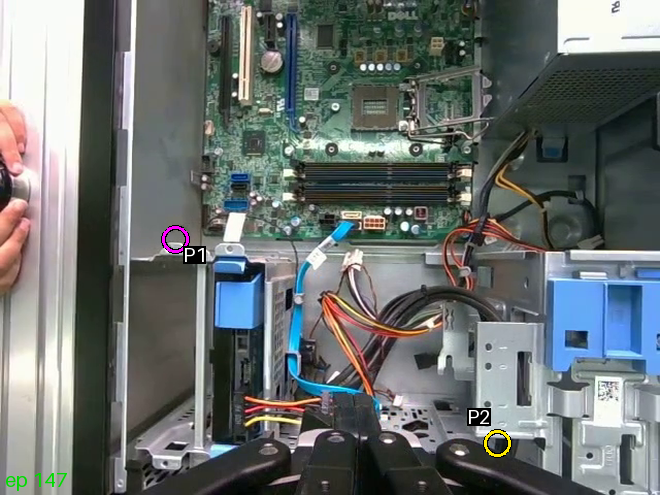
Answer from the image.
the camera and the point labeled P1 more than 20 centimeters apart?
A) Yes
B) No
A
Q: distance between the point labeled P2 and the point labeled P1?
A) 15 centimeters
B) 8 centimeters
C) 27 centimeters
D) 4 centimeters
C
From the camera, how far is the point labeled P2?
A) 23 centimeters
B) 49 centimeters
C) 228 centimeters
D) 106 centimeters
A
